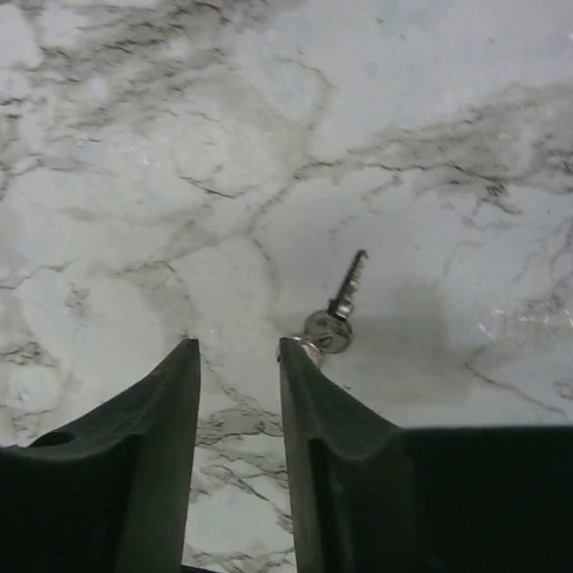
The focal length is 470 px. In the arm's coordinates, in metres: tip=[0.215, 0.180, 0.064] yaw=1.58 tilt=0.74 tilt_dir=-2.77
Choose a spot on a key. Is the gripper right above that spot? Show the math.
Key: pixel (328, 328)
Going straight down, the gripper lands at: (281, 314)
Offset right in the image ≈ 0.020 m
Offset up in the image ≈ -0.005 m
Image right, in the arm's axes = (cos(yaw), sin(yaw)) = (cos(1.58), sin(1.58)) = (-0.009, 1.000)
Image up, in the arm's axes = (-sin(yaw), cos(yaw)) = (-1.000, -0.009)
Move = offset right * image right + offset up * image up = 0.020 * (-0.009, 1.000) + (-0.005) * (-1.000, -0.009) = (0.005, 0.020) m
Goal = tip + move = (0.215, 0.180) + (0.005, 0.020) = (0.220, 0.200) m
Distance to move = sqrt(0.005^2 + 0.020^2) = 0.021 m
Lined up (within 0.02 m)? 0.021 >= 0.02, so no
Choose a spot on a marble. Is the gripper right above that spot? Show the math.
Marble: pixel (114, 179)
Going straight down, the gripper lands at: (281, 314)
Offset right in the image ≈ -0.076 m
Offset up in the image ≈ 0.057 m
Image right, in the arm's axes = (cos(yaw), sin(yaw)) = (cos(1.58), sin(1.58)) = (-0.009, 1.000)
Image up, in the arm's axes = (-sin(yaw), cos(yaw)) = (-1.000, -0.009)
Move = offset right * image right + offset up * image up = -0.076 * (-0.009, 1.000) + 0.057 * (-1.000, -0.009) = (-0.056, -0.077) m
Goal = tip + move = (0.215, 0.180) + (-0.056, -0.077) = (0.159, 0.103) m
Distance to move = sqrt((-0.056)^2 + (-0.077)^2) = 0.095 m
Lined up (within 0.02 m)? 0.095 >= 0.02, so no
